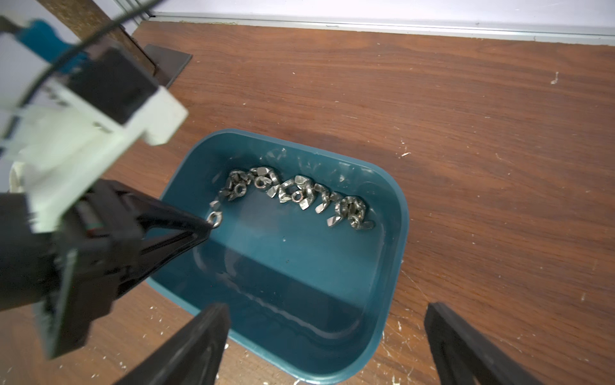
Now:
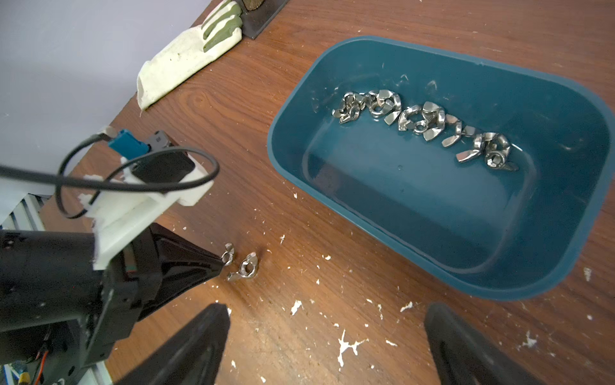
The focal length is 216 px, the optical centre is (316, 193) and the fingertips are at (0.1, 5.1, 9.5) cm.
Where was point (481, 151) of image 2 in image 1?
[344, 215]
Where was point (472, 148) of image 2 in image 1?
[337, 212]
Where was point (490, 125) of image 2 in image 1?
[349, 190]
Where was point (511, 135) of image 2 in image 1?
[365, 197]
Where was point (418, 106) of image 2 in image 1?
[291, 180]
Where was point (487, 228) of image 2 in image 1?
[355, 285]
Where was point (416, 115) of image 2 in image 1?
[293, 186]
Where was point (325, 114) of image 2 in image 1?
[215, 194]
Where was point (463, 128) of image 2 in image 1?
[330, 194]
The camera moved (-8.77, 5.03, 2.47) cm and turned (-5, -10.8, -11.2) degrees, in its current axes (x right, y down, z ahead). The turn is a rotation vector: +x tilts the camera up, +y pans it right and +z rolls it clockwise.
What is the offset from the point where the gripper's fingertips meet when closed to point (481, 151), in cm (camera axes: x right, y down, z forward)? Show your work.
In image 1: (344, 215)
Lens distortion: small
Corrected for the turn = (344, 215) rotated by (5, 10.8, 11.2) degrees = (383, 206)
Shift in x = 383 - 481 = -98 px
Pixels from centre = 383 - 316 = 67 px
Depth = (focal length * move right - pixels from centre * move ahead) / shift = (216 * (-8.77) - 67 * 2.47) / (-98) = (-1894.32 - 165.49) / (-98) = -2059.81 / (-98) = 21.0 cm
Right of the camera ≈ 16.0 cm
Down from the camera ≈ -3.8 cm
From the fingertips = (right, down, depth) - fingertips = (16.0, -3.8, 21.0) - (0.1, 5.1, 9.5) = (15.9, -8.9, 11.5) cm
Between the fingers? no
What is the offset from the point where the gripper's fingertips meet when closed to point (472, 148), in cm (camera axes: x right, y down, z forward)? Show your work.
In image 1: (337, 212)
Lens distortion: small
Corrected for the turn = (337, 212) rotated by (5, 10.8, 11.2) degrees = (377, 201)
Shift in x = 377 - 472 = -95 px
Pixels from centre = 377 - 316 = 61 px
Depth = (focal length * move right - pixels from centre * move ahead) / shift = (216 * (-8.77) - 61 * 2.47) / (-95) = (-1894.32 - 150.67) / (-95) = -2044.99 / (-95) = 21.5 cm
Right of the camera ≈ 15.5 cm
Down from the camera ≈ -4.2 cm
From the fingertips = (right, down, depth) - fingertips = (15.5, -4.2, 21.5) - (0.1, 5.1, 9.5) = (15.4, -9.3, 12.0) cm
Between the fingers? no
